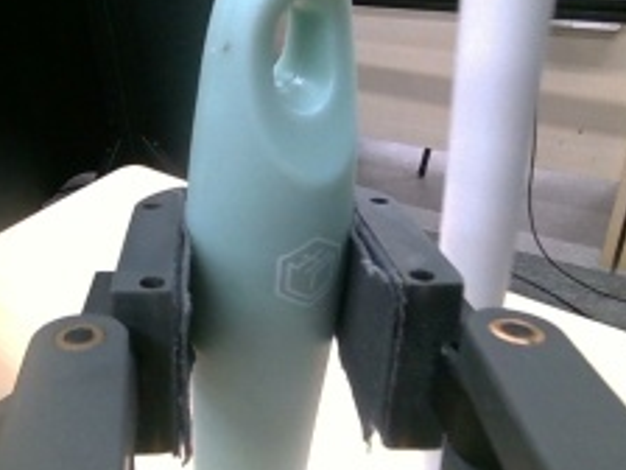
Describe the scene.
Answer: A dark grey gripper with two padded jaws holds a smooth, pale green object that has a hole near its top and a hexagonal logo on its front. Behind it are a bright white surface and a white vertical pole. The background shows a dark area on the left and a floor with a thin black cable on the right.
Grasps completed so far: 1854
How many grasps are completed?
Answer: 1854 grasps have been completed so far.
Pick the farther one: the point at 417,110 or the point at 297,158. Answer in JSON.
Answer: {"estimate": "point at 417,110"}
Distance, the point at 389,395 to the pale green handle at pixel 272,214 in mm? Answer in JSON.
Answer: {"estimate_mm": 28}
How far from the camera would you say the point at 415,188 is in mm? Answer in JSON.
Answer: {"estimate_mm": 1929}
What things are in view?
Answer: Gripper jaws, pale green object, white pole, white surface, black cable
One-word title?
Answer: Grasp
